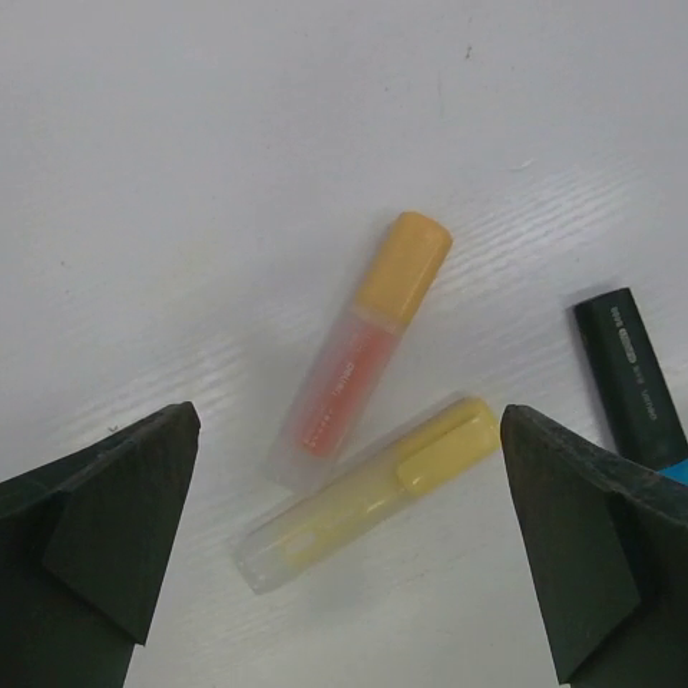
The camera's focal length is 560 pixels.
### The yellow marker near (457,437): how long? Use centimetres.
11.9 cm

### For the yellow marker near (457,437), is its width over 1 cm?
yes

### Estimate the camera's range to the yellow marker near (457,437). Use centimetres.
21.6 cm

### How far do you reckon the yellow marker near (457,437) is from the blue-capped black marker near (642,416)? Use centimetres.
7.4 cm

### In this picture, how far from the camera is the blue-capped black marker near (642,416)? Use centimetres.
22.0 cm

